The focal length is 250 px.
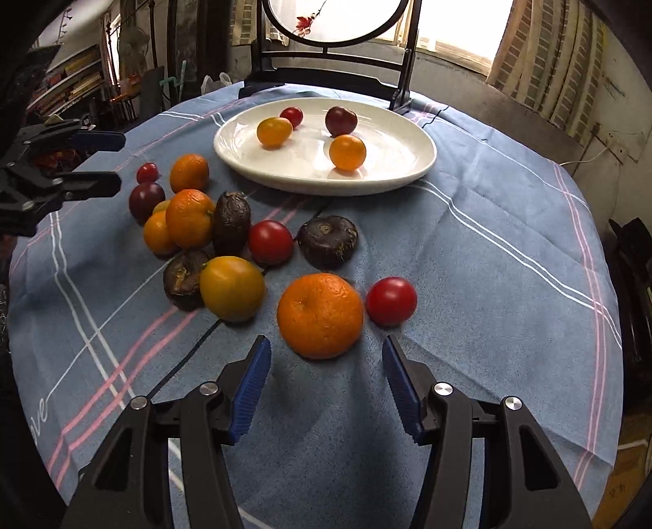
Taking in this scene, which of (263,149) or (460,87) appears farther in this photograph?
(460,87)

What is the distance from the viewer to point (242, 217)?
0.502ft

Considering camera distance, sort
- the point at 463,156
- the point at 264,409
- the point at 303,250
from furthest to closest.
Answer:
the point at 463,156 → the point at 303,250 → the point at 264,409

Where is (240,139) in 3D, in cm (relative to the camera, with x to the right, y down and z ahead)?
(-10.8, -17.0, 26.4)

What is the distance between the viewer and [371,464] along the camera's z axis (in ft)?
0.33

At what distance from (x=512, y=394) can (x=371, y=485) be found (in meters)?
0.11

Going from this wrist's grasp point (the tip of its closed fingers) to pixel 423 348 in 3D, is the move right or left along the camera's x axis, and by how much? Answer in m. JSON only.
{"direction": "right", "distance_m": 0.058}

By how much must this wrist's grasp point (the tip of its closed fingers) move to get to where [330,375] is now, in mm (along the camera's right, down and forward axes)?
(0, 18, 2)

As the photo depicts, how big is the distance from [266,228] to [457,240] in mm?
162

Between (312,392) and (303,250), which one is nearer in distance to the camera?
(312,392)

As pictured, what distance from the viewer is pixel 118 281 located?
15.2 cm

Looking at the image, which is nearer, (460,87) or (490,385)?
(490,385)

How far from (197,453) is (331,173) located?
243mm

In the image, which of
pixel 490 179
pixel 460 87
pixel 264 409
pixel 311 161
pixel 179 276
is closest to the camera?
pixel 264 409

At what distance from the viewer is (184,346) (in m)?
0.13

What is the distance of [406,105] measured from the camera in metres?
0.40

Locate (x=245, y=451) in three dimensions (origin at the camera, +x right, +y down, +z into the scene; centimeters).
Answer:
(-4.3, 9.0, 10.1)

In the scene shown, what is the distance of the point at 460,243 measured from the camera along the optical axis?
0.661 ft

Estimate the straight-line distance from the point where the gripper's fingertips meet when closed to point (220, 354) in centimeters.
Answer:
6.5

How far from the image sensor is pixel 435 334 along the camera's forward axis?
0.490 ft

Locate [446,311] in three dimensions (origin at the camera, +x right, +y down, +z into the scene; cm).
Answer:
(8.3, 2.4, 16.0)

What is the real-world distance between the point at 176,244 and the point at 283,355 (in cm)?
11.7

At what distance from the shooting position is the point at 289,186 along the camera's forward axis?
188mm

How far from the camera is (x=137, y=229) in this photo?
18.6 centimetres

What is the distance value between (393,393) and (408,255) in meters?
0.11

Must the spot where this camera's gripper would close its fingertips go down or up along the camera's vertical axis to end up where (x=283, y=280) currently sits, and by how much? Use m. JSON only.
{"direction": "up", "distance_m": 0.034}

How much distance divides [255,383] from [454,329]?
0.13 m
